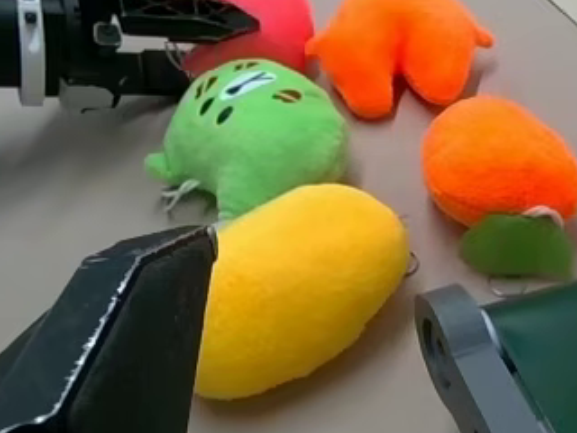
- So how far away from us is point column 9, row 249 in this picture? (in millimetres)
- 378 millimetres
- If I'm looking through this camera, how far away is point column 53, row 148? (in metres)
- 0.438 metres
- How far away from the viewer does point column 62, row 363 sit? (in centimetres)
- 6.5 centimetres
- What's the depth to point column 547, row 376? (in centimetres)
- 21.1 centimetres
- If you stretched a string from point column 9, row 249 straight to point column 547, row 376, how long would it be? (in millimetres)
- 276 millimetres
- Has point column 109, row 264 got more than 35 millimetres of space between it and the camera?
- Yes
